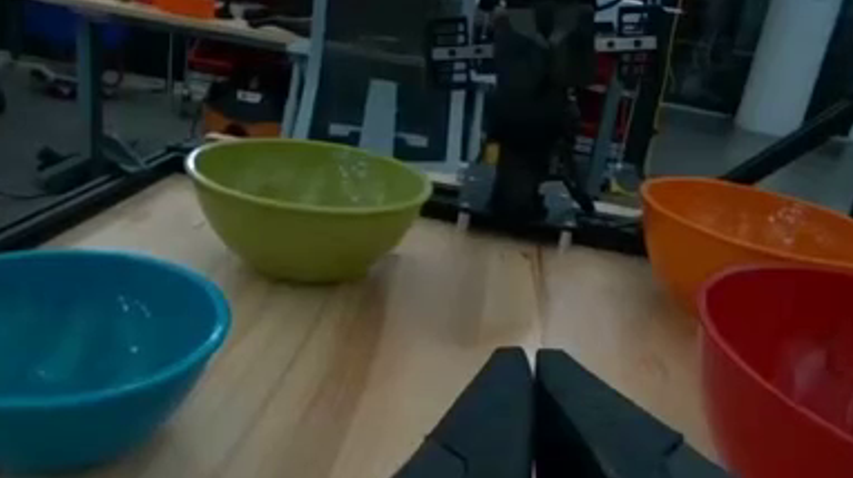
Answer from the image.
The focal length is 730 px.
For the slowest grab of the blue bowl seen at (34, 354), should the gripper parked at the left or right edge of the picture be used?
Right.
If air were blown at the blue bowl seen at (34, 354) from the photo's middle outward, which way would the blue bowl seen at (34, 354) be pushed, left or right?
Left.
